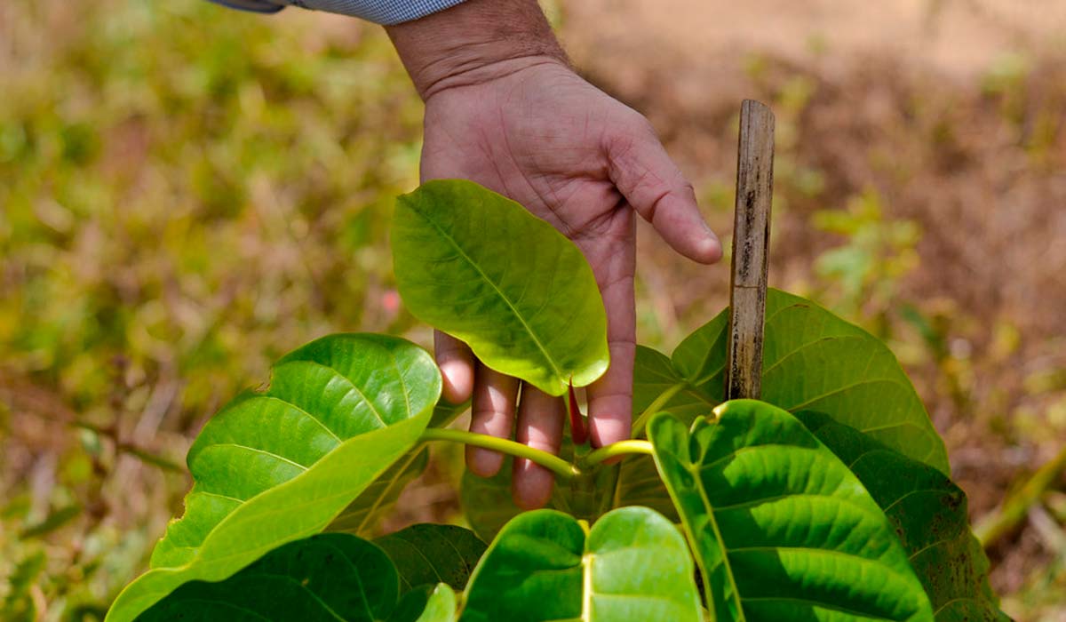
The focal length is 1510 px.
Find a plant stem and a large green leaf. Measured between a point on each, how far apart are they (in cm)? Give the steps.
Plant stem: pixel (505, 447), depth ≈ 66.6 cm
Large green leaf: pixel (801, 377), depth ≈ 72.2 cm
Offset in the image plane ≈ 14.4 cm
Depth offset = 72.2 - 66.6 = 5.6 cm
Distance = sqrt(offset in the image plane^2 + depth offset^2) = sqrt(14.4^2 + 5.6^2) = 15.5 cm
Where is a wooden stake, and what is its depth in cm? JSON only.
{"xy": [750, 251], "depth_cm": 68.5}
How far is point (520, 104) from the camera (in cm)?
85.0
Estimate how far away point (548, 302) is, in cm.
69.3
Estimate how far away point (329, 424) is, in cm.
67.3
